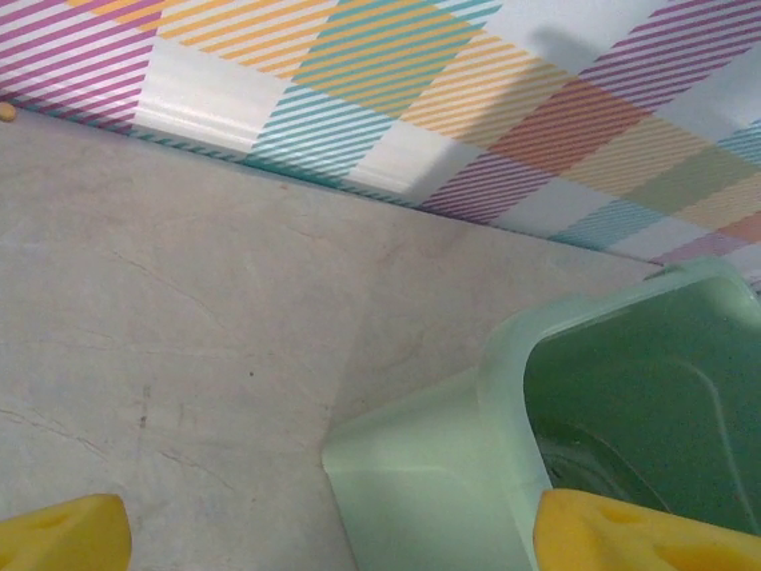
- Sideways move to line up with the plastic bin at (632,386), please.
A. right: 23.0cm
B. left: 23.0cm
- A
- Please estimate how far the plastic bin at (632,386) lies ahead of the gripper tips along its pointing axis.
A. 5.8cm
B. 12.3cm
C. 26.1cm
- C
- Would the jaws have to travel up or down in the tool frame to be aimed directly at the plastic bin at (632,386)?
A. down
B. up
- A
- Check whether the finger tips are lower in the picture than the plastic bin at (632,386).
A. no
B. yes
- B
